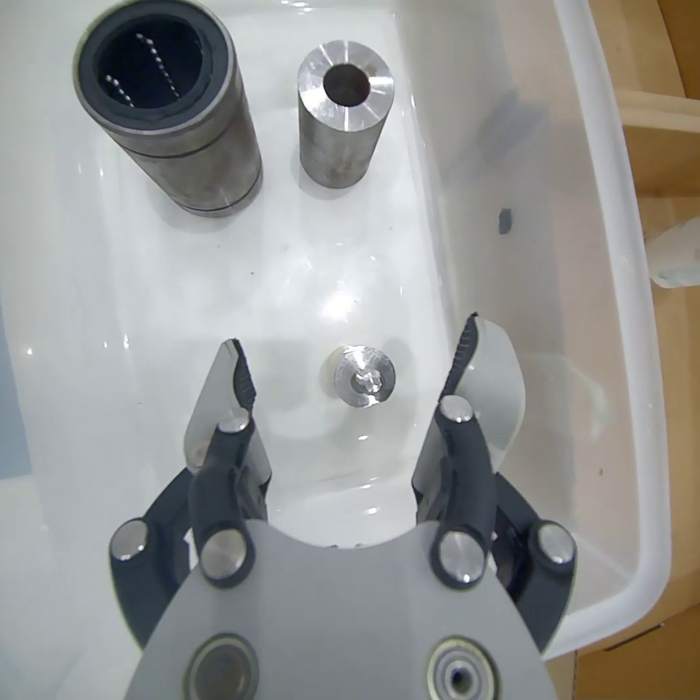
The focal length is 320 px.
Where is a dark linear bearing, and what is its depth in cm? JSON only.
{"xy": [165, 127], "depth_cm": 9.4}
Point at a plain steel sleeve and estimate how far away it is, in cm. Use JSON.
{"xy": [342, 119], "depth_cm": 12.0}
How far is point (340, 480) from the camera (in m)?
0.177
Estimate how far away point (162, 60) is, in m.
0.111
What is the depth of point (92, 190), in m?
0.154
